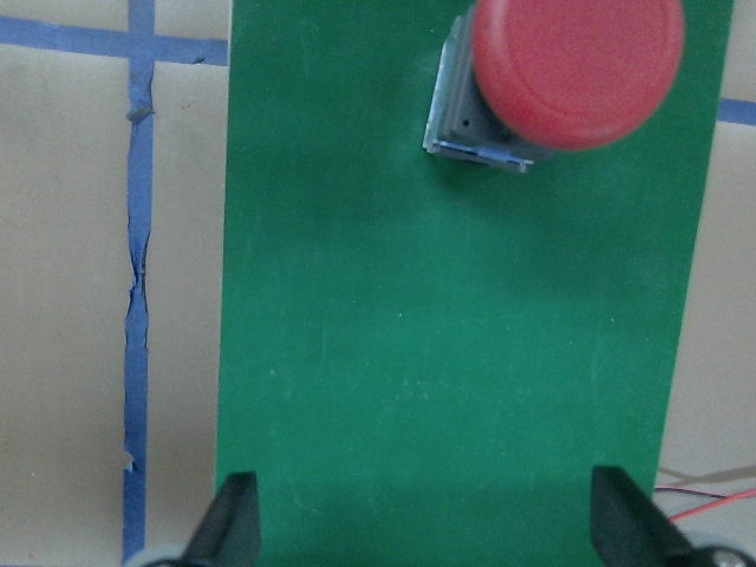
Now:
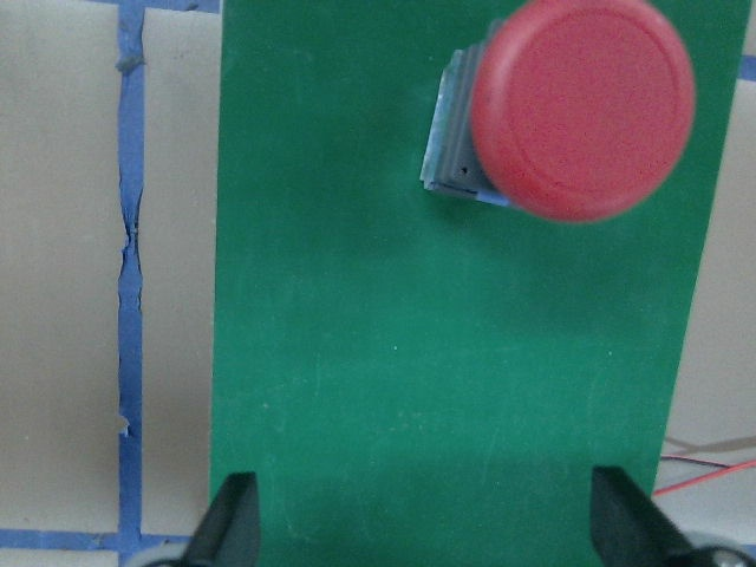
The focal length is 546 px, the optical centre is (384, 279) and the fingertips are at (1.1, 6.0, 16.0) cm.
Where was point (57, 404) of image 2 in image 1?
[62, 441]
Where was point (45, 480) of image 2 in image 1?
[49, 516]
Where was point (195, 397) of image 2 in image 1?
[199, 431]
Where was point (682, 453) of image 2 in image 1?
[678, 484]
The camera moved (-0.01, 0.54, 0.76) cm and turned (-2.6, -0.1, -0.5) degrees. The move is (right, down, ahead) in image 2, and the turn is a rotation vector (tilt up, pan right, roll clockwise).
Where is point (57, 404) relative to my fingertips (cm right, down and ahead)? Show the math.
Same point in image 1: (62, 441)
Lens distortion: small
Corrected for the turn = (62, 441) rotated by (2.6, 0.1, 0.5) degrees = (66, 411)
Parallax in x = 66 - 57 = 9 px, too small to triangulate
Depth by eye ≈ 23.9 cm
Right of the camera = (x - centre x) · depth / focal length = (57 - 384) · 23.9 / 546 = -14.3 cm
Down from the camera = (y - centre y) · depth / focal length = (404 - 279) · 23.9 / 546 = 5.5 cm
Offset = (right, down, depth) - fingertips = (-14.3, 5.5, 23.9) - (1.1, 6.0, 16.0) = (-15.4, -0.5, 7.9) cm
Would closing now pinch that exact spot? no
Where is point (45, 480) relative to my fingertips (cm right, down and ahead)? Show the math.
Same point in image 1: (49, 516)
Lens distortion: small
Corrected for the turn = (49, 516) rotated by (2.6, 0.1, 0.5) degrees = (54, 484)
Parallax in x = 54 - 45 = 9 px, too small to triangulate
Depth by eye ≈ 24.5 cm
Right of the camera = (x - centre x) · depth / focal length = (45 - 384) · 24.5 / 546 = -15.2 cm
Down from the camera = (y - centre y) · depth / focal length = (480 - 279) · 24.5 / 546 = 9.0 cm
Offset = (right, down, depth) - fingertips = (-15.2, 9.0, 24.5) - (1.1, 6.0, 16.0) = (-16.3, 3.0, 8.5) cm
Would closing now pinch that exact spot? no
